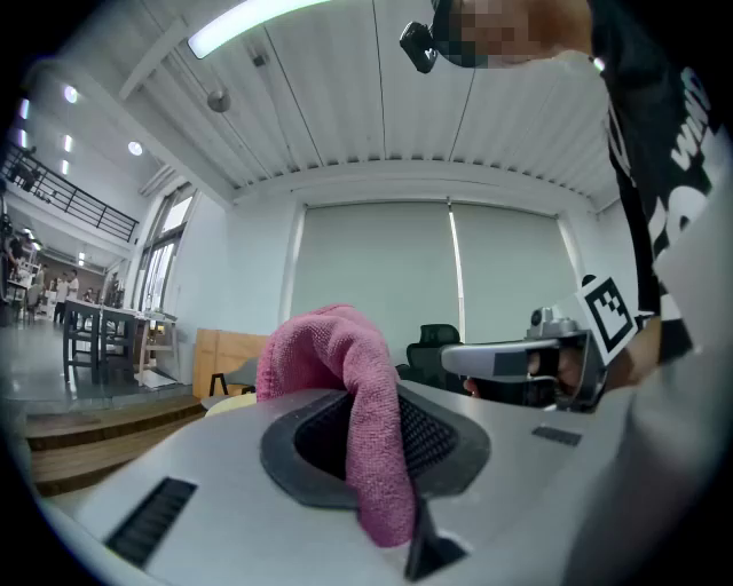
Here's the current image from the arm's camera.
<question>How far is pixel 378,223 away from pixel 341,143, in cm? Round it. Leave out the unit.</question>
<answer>98</answer>
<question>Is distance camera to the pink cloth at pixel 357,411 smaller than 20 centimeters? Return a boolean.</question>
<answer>true</answer>
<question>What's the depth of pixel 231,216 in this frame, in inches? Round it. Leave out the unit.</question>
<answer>79</answer>
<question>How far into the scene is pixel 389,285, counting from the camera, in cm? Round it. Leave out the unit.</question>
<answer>167</answer>
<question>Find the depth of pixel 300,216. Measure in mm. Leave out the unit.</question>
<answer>1948</answer>
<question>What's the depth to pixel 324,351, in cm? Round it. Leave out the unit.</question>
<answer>10</answer>
